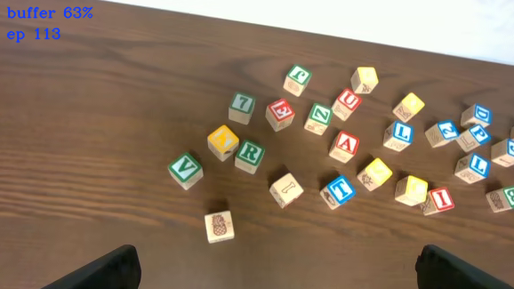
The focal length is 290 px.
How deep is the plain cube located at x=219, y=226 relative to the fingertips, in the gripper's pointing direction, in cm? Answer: 19.4 cm
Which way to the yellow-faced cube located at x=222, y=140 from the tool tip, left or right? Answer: left
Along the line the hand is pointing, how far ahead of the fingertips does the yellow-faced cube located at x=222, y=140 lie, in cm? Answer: 27.5 cm
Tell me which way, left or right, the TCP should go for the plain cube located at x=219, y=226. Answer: left
